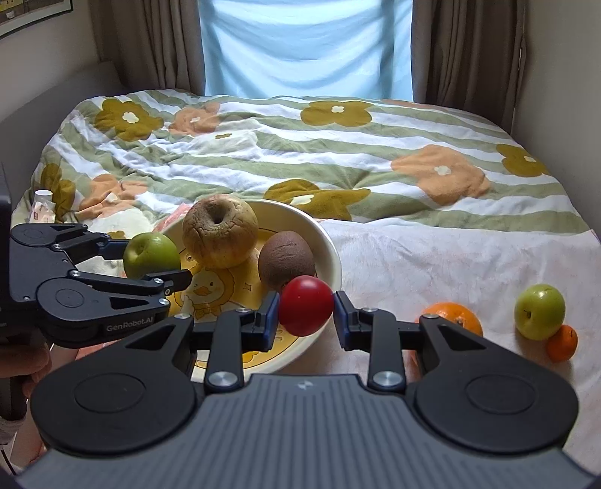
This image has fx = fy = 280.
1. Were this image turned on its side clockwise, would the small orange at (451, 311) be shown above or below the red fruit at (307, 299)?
Below
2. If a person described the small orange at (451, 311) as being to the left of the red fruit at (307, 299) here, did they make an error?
Yes
